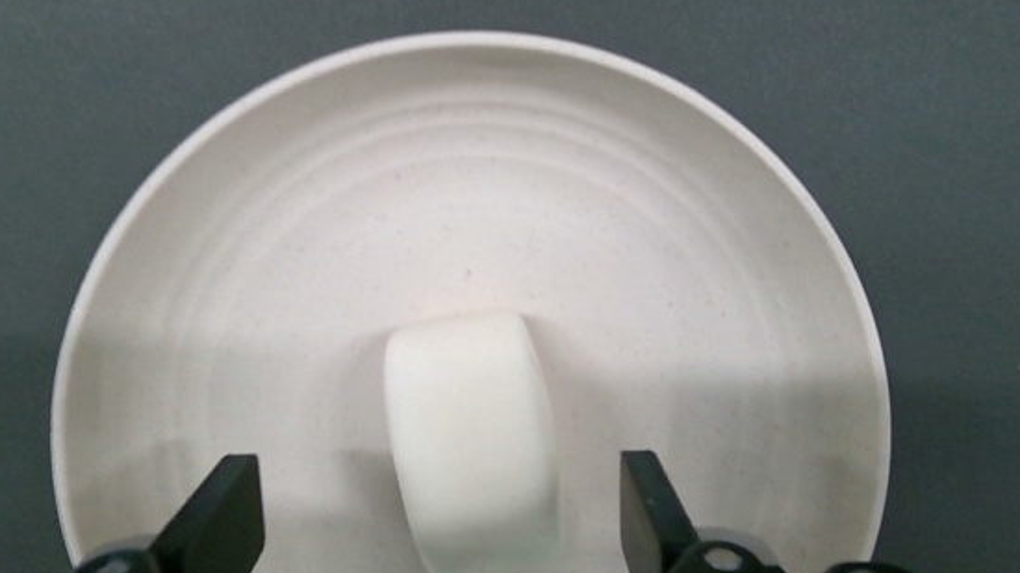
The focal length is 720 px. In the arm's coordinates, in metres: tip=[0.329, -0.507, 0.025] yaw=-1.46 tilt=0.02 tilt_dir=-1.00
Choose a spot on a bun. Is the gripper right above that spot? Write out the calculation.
Bun: pixel (468, 447)
Going straight down, the gripper lands at: (443, 502)
Offset right in the image ≈ 0.006 m
Offset up in the image ≈ 0.012 m
Image right, in the arm's axes = (cos(yaw), sin(yaw)) = (cos(-1.46), sin(-1.46)) = (0.111, -0.994)
Image up, in the arm's axes = (-sin(yaw), cos(yaw)) = (0.994, 0.111)
Move = offset right * image right + offset up * image up = 0.006 * (0.111, -0.994) + 0.012 * (0.994, 0.111) = (0.013, -0.005) m
New position = tip + move = (0.329, -0.507) + (0.013, -0.005) = (0.342, -0.512) m
Length of the move = sqrt(0.013^2 + (-0.005)^2) = 0.014 m
Lined up (within 0.02 m)? 0.014 < 0.02, so yes
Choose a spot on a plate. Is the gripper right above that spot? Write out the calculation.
Plate: pixel (260, 249)
Going straight down, the gripper lands at: (443, 502)
Offset right in the image ≈ -0.045 m
Offset up in the image ≈ 0.058 m
Image right, in the arm's axes = (cos(yaw), sin(yaw)) = (cos(-1.46), sin(-1.46)) = (0.111, -0.994)
Image up, in the arm's axes = (-sin(yaw), cos(yaw)) = (0.994, 0.111)
Move = offset right * image right + offset up * image up = -0.045 * (0.111, -0.994) + 0.058 * (0.994, 0.111) = (0.053, 0.051) m
New position = tip + move = (0.329, -0.507) + (0.053, 0.051) = (0.382, -0.456) m
Length of the move = sqrt(0.053^2 + 0.051^2) = 0.074 m
Lined up (within 0.02 m)? 0.074 >= 0.02, so no
